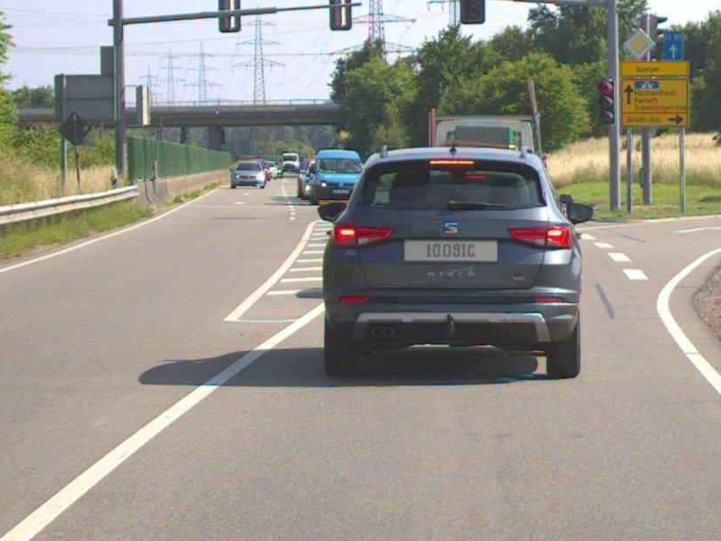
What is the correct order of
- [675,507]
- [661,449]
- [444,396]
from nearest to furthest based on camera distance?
[675,507] → [661,449] → [444,396]

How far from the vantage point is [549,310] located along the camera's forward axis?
65.4ft

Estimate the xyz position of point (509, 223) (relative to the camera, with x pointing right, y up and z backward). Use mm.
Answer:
(989, 306, -20002)

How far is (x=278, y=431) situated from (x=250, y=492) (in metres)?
2.94

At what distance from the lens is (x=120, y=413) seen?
58.6ft

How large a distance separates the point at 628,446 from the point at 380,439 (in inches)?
52.5

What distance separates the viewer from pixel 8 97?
196ft

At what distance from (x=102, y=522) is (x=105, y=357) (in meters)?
10.4

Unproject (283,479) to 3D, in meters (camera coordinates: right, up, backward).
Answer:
(-0.36, -0.97, -14.16)

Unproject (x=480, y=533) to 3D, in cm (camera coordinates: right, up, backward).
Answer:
(48, -105, -1213)

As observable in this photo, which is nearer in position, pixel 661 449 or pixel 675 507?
pixel 675 507

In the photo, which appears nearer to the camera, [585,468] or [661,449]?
[585,468]

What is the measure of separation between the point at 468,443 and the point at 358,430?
3.32ft

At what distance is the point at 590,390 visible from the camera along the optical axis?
19528 millimetres

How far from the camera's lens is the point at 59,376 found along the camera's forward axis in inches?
830

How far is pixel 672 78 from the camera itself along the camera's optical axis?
76.0m

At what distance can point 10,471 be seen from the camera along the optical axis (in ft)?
47.6

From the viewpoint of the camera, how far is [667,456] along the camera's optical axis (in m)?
15.3

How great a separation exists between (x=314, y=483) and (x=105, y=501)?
1.23 m

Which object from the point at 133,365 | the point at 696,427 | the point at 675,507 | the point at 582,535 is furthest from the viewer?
the point at 133,365

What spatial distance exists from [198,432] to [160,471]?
6.84 feet

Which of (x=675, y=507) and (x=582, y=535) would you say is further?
(x=675, y=507)

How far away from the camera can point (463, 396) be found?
1909 cm
